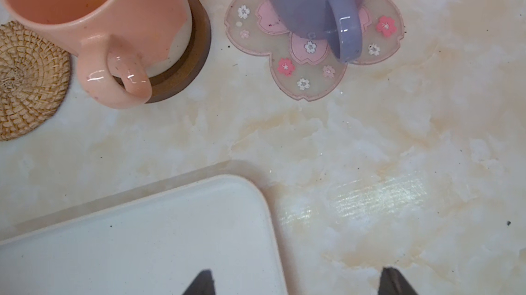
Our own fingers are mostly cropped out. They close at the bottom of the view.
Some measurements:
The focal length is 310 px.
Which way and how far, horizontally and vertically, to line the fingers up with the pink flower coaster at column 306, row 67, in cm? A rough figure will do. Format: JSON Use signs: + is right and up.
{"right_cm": 1, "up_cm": 0}

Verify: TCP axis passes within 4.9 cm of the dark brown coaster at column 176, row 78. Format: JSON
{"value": false}

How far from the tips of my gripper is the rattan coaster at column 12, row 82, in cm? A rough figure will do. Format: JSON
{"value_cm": 33}

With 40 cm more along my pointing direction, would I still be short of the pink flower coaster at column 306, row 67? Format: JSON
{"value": false}

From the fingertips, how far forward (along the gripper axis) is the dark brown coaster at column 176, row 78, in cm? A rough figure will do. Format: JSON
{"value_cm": 18}

